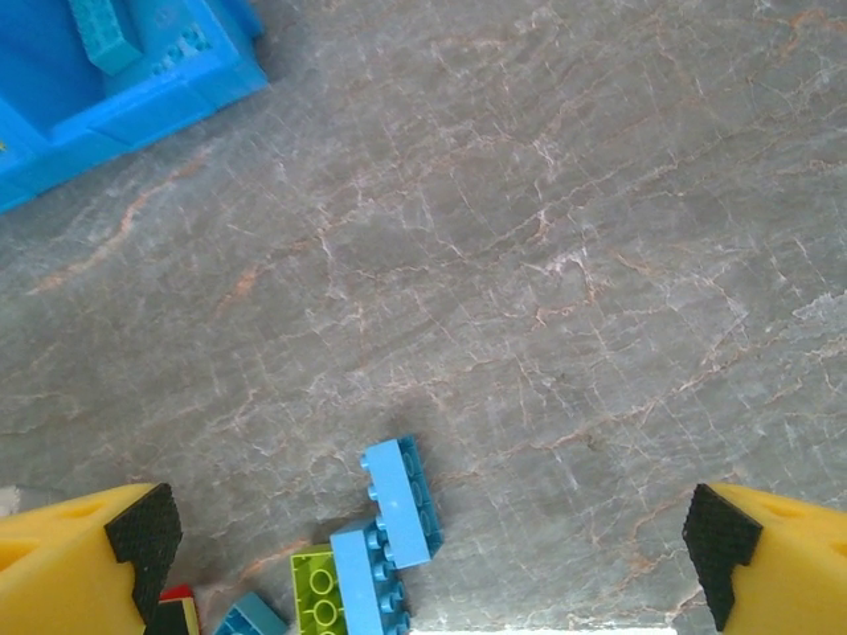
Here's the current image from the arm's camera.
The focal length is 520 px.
Input: Please report the left/right offset of the small blue lego @ (252, 615) from the gripper. Tell me briefly.
Output: 10.0 cm left or so.
Input: With respect to the gripper, is the blue brick @ (103, 23) located on the left or on the right? Tell me briefly.
Output: left
Input: What advance is still needed to bring the fingertips level with the small blue lego @ (252, 615)? Tell me briefly.
Output: Around 11.7 cm to go.
Input: Please give the three-axis offset from the jaws to the light-blue studded plastic brick @ (406, 516). Answer in a sentence.
Output: Move the gripper 1.2 cm left, 13.8 cm down and 12.4 cm forward.
